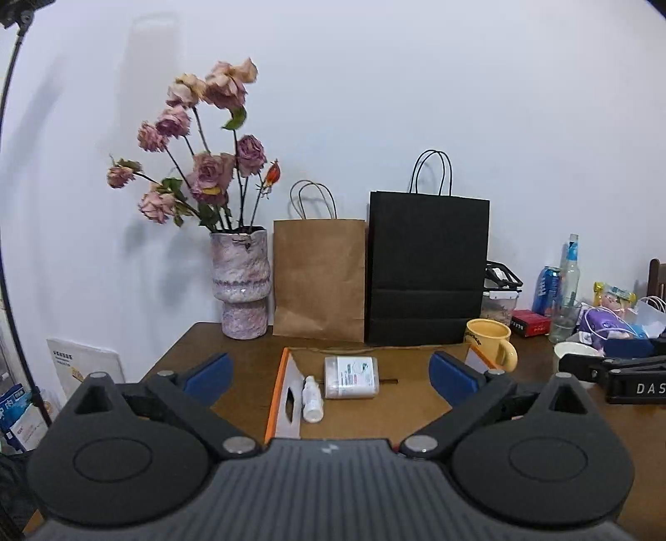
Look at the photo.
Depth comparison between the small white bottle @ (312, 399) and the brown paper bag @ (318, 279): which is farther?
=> The brown paper bag.
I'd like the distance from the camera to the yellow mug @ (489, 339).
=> 53 centimetres.
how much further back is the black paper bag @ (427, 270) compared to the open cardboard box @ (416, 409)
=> 19 centimetres.
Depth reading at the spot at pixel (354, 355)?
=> 50 centimetres.
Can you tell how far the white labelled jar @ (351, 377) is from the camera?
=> 46 centimetres.
